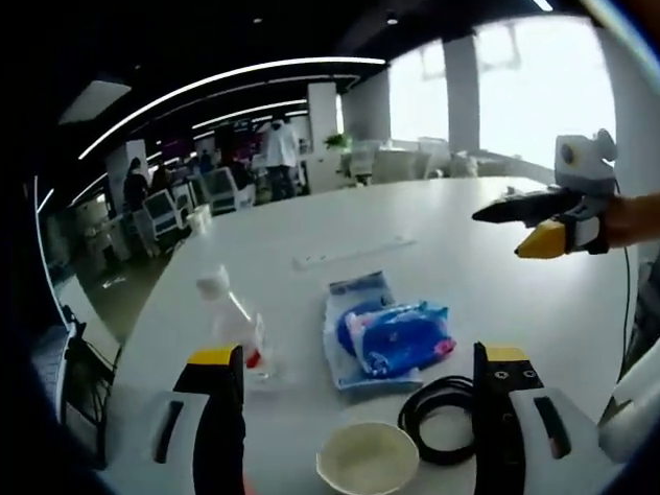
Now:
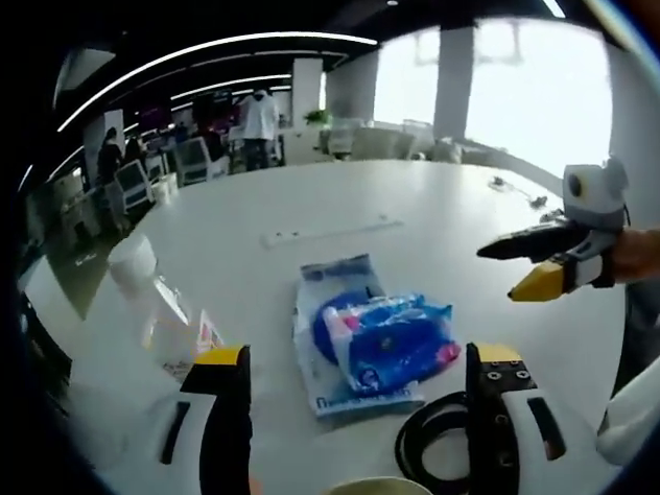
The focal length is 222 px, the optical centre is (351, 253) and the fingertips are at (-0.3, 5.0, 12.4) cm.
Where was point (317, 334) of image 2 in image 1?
[340, 334]
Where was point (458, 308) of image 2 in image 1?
[461, 311]
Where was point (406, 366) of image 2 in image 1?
[409, 355]
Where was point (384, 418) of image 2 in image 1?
[391, 397]
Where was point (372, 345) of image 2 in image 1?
[382, 339]
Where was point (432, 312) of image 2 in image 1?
[431, 314]
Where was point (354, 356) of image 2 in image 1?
[367, 346]
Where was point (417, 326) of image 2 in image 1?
[418, 325]
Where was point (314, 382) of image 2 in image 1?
[337, 368]
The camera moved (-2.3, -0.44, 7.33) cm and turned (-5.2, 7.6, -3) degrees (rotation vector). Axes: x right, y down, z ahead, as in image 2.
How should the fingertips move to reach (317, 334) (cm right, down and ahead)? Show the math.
Same point in image 1: (340, 334)
Lens distortion: small
Corrected for the turn = (340, 334) rotated by (5.2, -7.6, 3) degrees = (307, 312)
Disparity in y = 312 - 334 = -22 px
Pixels from centre = 312 - 253 = 59 px
Depth = (focal length × move down - pixels from centre × move ahead) / disparity = (222 × (-0.44) - 59 × 7.33) / (-22) = (-97.68 - 432.47) / (-22) = -530.15 / (-22) = 24.1 cm
Right of the camera ≈ -3.9 cm
Down from the camera ≈ 9.3 cm
From the fingertips = (right, down, depth) - fingertips = (-3.9, 9.3, 24.1) - (-0.3, 5.0, 12.4) = (-3.6, 4.3, 11.7) cm
Would closing now pinch that exact spot? no
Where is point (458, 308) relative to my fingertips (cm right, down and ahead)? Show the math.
Same point in image 1: (461, 311)
Lens distortion: noticeable, but triangulation still works here
Corrected for the turn = (461, 311) rotated by (5.2, -7.6, 3) degrees = (422, 292)
Disparity in x = 422 - 458 = -36 px
Pixels from centre = 422 - 351 = 71 px
Depth = (focal length × move right - pixels from centre × move ahead) / disparity = (222 × (-2.3) - 71 × 7.33) / (-36) = (-510.6 - 520.43) / (-36) = -1031.03 / (-36) = 28.6 cm
Right of the camera ≈ 15.4 cm
Down from the camera ≈ 7.9 cm
From the fingertips = (right, down, depth) - fingertips = (15.4, 7.9, 28.6) - (-0.3, 5.0, 12.4) = (15.7, 2.9, 16.2) cm
Would closing now pinch that exact spot? no
